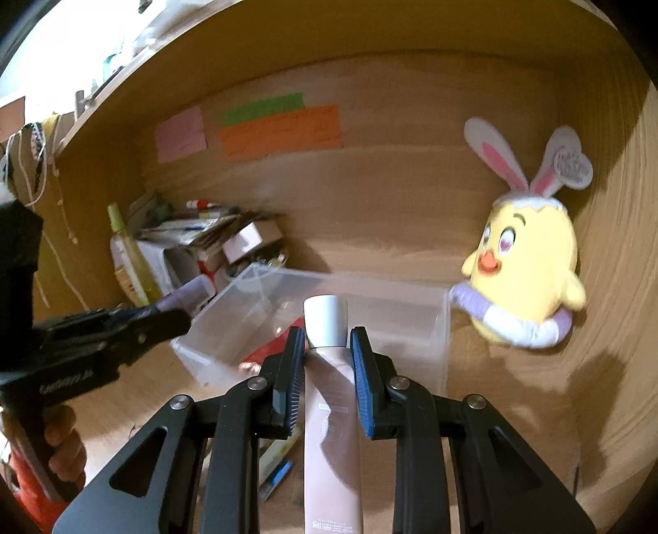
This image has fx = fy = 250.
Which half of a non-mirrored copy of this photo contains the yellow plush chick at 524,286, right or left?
right
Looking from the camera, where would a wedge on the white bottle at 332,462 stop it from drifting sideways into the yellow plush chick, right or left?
right
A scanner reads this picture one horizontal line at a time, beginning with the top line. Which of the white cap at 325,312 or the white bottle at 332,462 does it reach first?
the white cap
